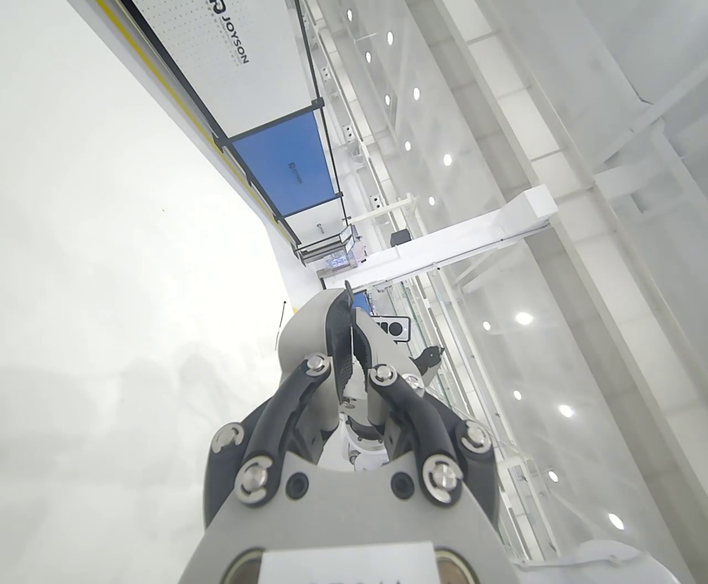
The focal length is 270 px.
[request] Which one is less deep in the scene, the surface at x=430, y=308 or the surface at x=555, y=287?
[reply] the surface at x=555, y=287
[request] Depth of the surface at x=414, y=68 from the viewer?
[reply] 3.74 meters
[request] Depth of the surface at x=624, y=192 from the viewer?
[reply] 2.07 meters
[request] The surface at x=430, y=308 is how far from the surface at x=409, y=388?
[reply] 5.40 meters
